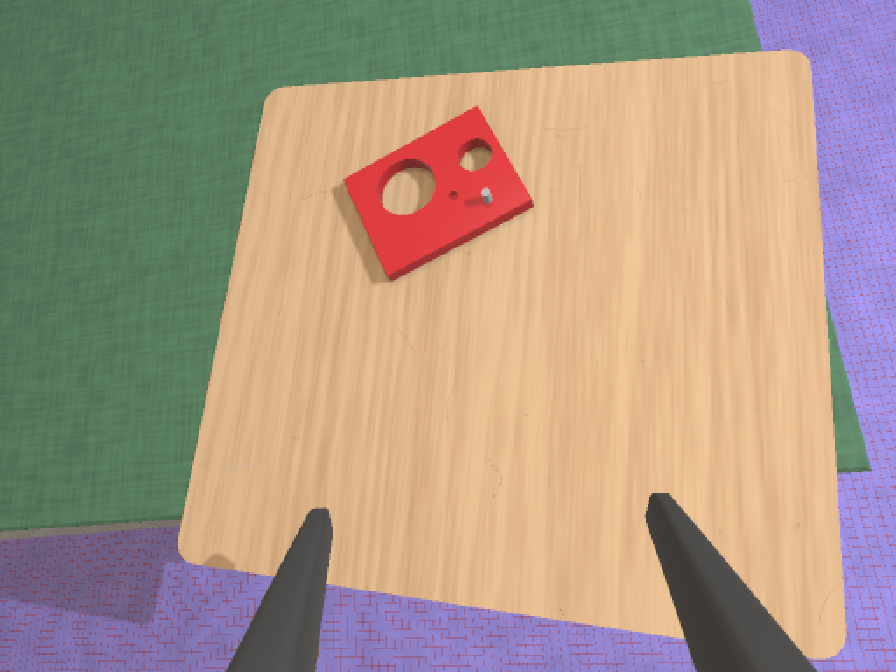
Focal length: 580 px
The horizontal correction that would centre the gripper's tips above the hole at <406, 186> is 18.2 centimeters.
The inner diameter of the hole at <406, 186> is 3.4 centimeters.
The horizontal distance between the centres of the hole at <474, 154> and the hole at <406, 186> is 4.2 centimeters.
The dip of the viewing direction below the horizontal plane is 70°.
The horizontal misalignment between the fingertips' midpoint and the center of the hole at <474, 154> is 18.7 centimeters.
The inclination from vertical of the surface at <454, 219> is 90°.
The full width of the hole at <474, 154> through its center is 2.0 centimeters.
